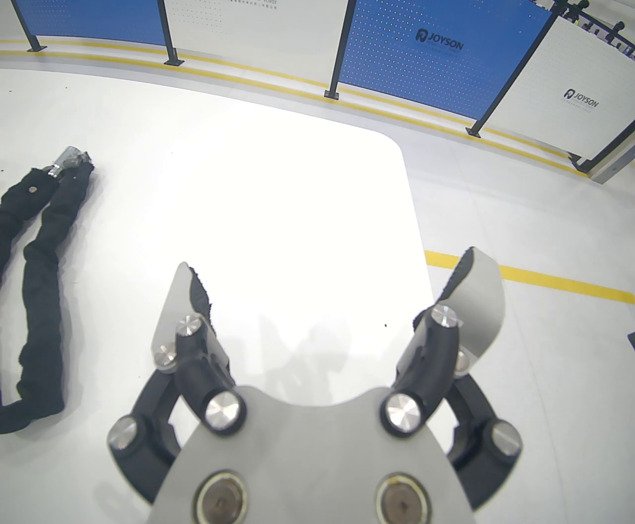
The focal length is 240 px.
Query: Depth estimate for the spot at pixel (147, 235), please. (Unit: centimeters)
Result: about 23.4 centimeters
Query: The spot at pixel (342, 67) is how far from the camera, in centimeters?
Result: about 198.3 centimeters
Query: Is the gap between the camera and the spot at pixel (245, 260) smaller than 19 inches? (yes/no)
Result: yes
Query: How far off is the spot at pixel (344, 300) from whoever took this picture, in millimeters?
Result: about 231 millimeters
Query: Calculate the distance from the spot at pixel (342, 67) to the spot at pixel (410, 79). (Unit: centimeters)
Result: about 59.2 centimeters
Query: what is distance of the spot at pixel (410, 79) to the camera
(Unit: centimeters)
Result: about 199.6 centimeters
